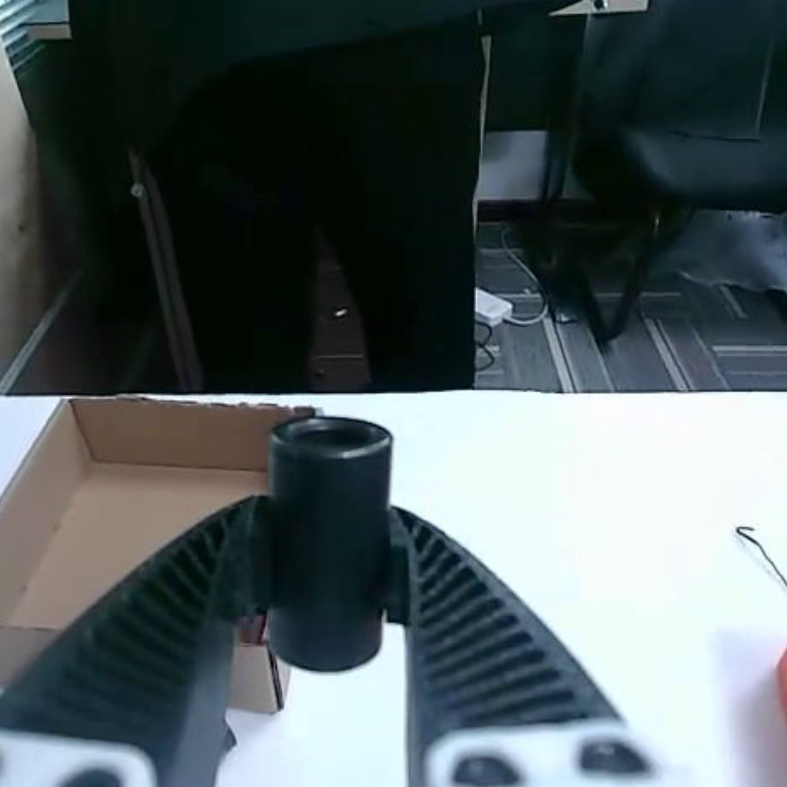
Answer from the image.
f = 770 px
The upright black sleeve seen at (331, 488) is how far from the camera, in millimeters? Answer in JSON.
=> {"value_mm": 117}
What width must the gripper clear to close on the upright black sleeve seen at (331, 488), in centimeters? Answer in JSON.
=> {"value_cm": 2.0}
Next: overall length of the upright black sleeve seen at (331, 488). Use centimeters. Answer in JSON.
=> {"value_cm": 4.3}
